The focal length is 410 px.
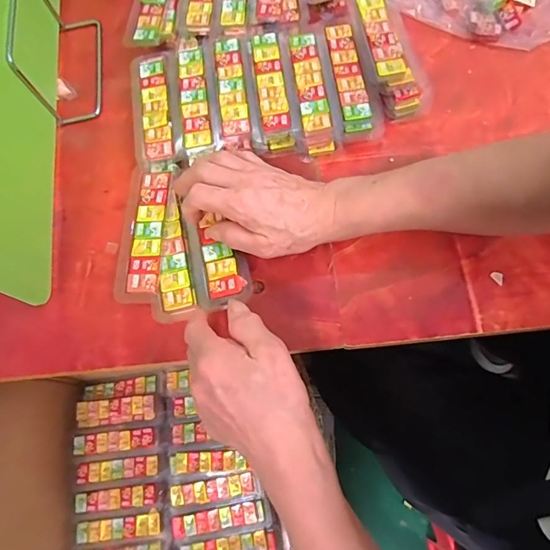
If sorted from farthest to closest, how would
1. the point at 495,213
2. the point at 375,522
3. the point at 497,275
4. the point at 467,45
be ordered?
the point at 375,522
the point at 467,45
the point at 497,275
the point at 495,213

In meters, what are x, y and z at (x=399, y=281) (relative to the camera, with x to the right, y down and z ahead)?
(0.109, 0.006, 0.361)

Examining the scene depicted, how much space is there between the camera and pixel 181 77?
42.2cm

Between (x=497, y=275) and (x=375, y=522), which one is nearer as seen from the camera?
(x=497, y=275)

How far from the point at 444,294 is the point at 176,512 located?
0.487 meters

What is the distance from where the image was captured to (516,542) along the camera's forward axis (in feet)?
1.239

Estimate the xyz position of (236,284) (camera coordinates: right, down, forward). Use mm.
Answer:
(-32, 8, 349)

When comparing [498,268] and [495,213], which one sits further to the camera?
[498,268]

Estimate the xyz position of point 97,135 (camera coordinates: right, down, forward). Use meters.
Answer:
(-0.194, -0.153, 0.450)

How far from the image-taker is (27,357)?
376 millimetres

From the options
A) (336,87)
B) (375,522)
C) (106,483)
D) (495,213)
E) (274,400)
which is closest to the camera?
(274,400)

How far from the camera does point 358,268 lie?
36.9 cm

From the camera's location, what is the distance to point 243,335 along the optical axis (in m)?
0.285

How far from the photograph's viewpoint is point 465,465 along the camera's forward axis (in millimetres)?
422

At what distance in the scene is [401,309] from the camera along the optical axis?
355 mm

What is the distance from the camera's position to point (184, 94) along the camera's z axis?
0.410 meters

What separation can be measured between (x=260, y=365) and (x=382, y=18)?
0.361 meters

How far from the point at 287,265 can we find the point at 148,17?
1.025 feet

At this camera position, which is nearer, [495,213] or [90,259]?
[495,213]

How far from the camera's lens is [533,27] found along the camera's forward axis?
433 mm

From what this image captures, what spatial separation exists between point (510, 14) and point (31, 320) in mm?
571

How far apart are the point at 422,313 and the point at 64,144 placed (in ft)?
1.346

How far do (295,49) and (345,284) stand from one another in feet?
0.802
